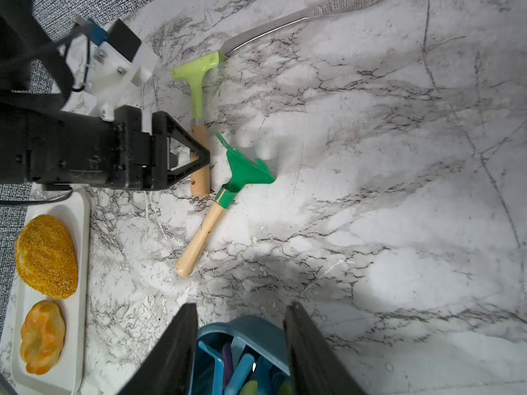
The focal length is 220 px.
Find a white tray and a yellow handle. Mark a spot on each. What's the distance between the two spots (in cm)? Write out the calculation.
White tray: at (60, 381), depth ≈ 36.5 cm
Yellow handle: at (185, 264), depth ≈ 25.6 cm
Gap across the image ≈ 31.7 cm
Depth gap = 36.5 − 25.6 = 10.9 cm
Total distance = √(gap across the image² + depth gap²) = √(31.7² + 10.9²) = 33.5 cm
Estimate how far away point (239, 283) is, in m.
0.247
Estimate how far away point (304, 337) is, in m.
0.073
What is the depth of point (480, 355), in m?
0.155
